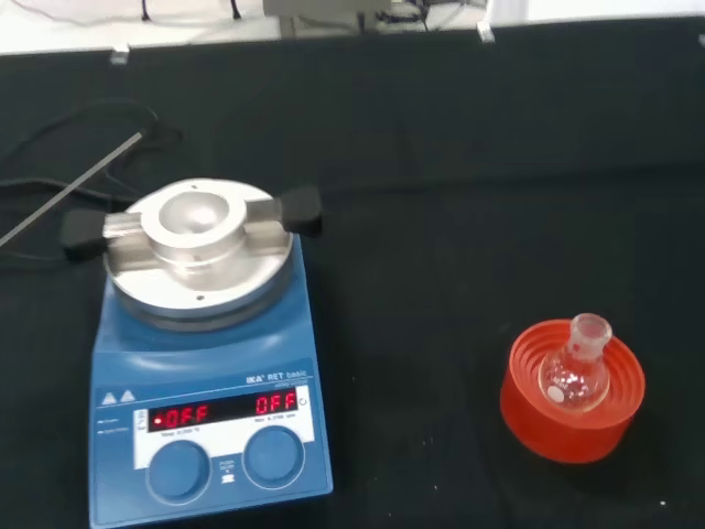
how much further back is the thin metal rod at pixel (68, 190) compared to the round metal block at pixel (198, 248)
8.5 inches
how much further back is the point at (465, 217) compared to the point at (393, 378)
5.4 inches
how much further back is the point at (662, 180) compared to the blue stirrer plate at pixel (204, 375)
8.9 inches
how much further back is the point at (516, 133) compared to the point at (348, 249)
5.1 inches
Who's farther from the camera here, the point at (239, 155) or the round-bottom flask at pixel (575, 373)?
The point at (239, 155)
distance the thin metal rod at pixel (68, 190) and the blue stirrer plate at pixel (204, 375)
12.9 inches
